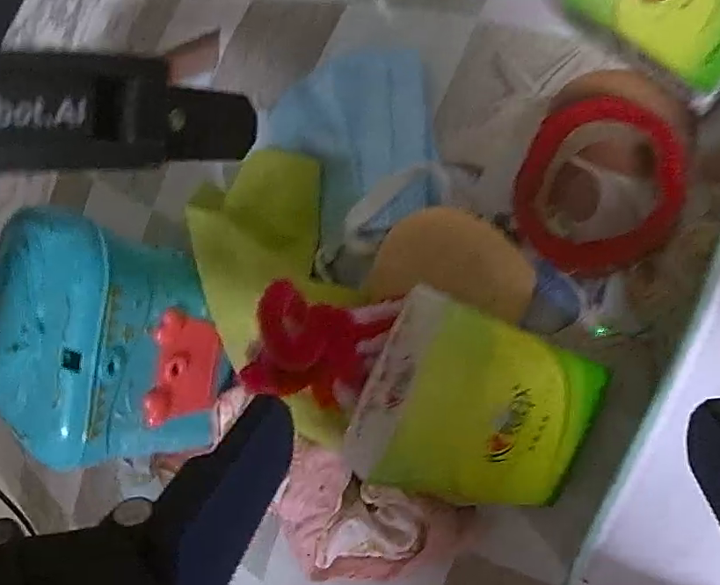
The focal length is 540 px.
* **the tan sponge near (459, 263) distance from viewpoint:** 15.9 cm
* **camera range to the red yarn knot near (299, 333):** 13.9 cm
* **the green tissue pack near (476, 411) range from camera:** 12.1 cm
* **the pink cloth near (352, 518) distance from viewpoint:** 16.4 cm
